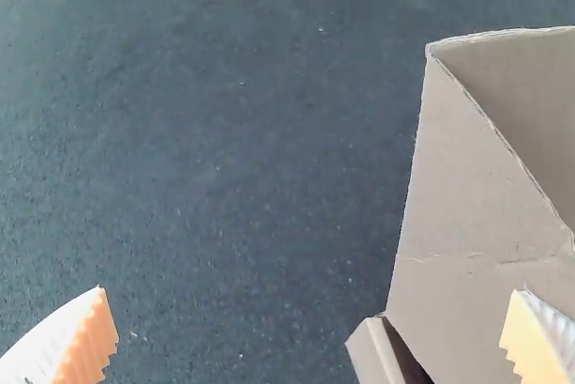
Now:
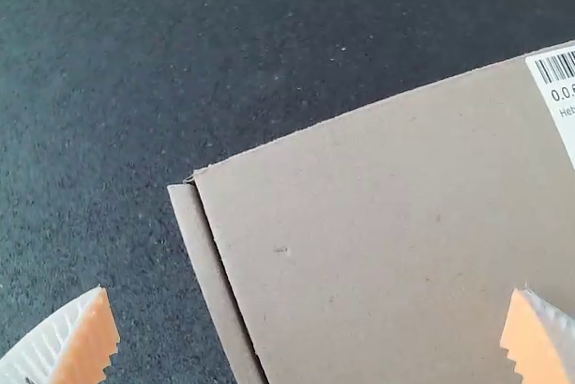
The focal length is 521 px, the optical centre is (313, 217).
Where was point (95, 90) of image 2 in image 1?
[249, 192]
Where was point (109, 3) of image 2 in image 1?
[262, 114]
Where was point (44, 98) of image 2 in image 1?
[196, 183]
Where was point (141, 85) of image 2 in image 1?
[293, 200]
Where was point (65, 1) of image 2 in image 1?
[216, 95]
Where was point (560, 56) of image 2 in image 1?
out of view
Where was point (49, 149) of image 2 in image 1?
[200, 231]
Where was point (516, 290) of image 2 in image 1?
moved
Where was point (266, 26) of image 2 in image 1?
[396, 177]
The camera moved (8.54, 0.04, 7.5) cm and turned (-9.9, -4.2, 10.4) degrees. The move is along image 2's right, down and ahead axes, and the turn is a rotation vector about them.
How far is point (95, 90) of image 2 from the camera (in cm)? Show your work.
In image 1: (249, 192)
Lens distortion: too large to triangulate
Depth ≈ 22.9 cm
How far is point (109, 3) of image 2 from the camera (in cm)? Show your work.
In image 1: (262, 114)
Lens distortion: too large to triangulate
Depth ≈ 23.9 cm
